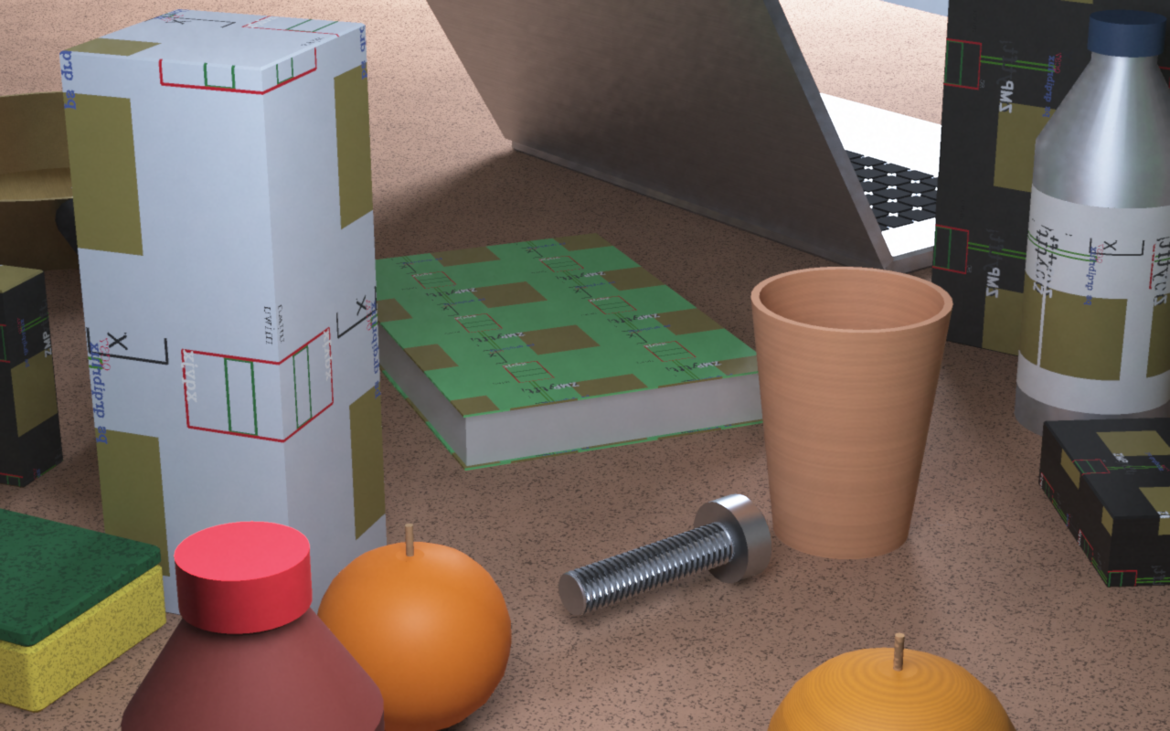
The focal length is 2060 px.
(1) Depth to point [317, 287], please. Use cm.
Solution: Somewhere near 68.9 centimeters.
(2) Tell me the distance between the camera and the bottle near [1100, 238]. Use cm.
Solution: About 82.7 centimeters.
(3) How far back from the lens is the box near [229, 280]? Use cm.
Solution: That's 66.5 centimeters.
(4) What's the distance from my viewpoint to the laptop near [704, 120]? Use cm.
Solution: The camera is 108.1 centimeters from the laptop near [704, 120].
